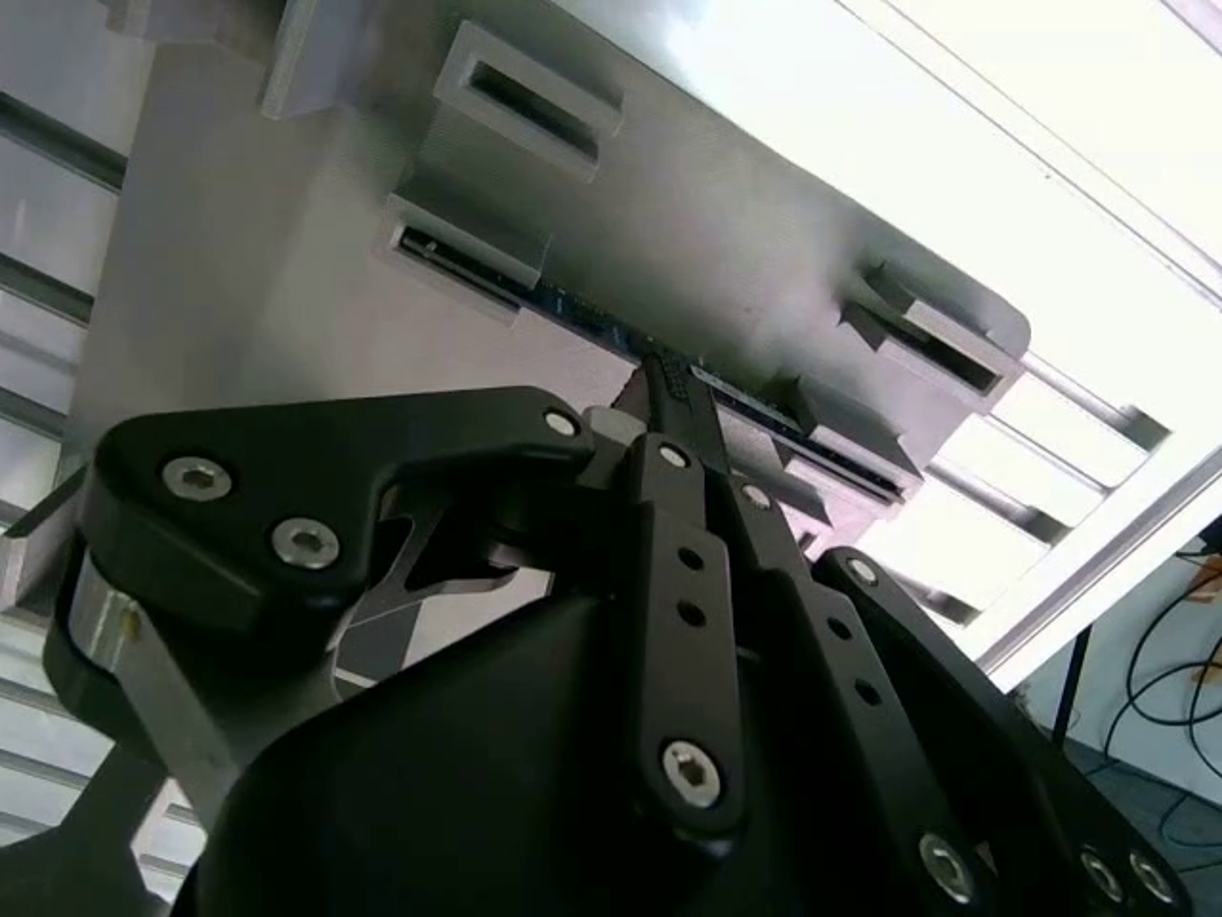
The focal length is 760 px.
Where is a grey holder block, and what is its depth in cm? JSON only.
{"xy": [489, 81], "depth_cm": 15.0}
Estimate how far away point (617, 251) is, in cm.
18.5
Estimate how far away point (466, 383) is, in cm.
20.1
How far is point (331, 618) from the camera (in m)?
0.07
